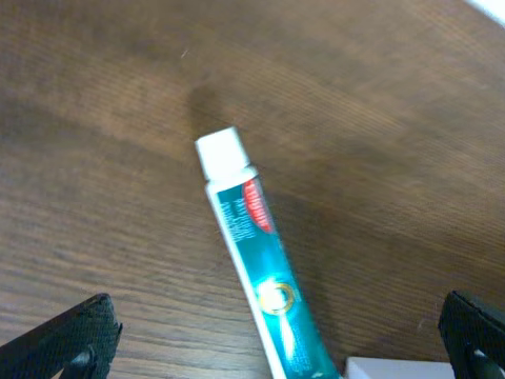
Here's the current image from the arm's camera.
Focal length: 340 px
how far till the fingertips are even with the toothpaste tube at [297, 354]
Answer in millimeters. approx. 39 mm
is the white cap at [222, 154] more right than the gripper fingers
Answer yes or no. no
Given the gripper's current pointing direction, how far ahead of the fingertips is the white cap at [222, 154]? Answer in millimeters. approx. 65 mm
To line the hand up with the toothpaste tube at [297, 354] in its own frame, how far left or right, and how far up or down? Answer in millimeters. right 7 mm and down 67 mm
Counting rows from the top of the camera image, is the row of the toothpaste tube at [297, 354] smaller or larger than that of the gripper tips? larger
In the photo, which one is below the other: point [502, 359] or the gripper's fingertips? point [502, 359]
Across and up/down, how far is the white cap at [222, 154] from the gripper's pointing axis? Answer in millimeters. left 25 mm and up 23 mm
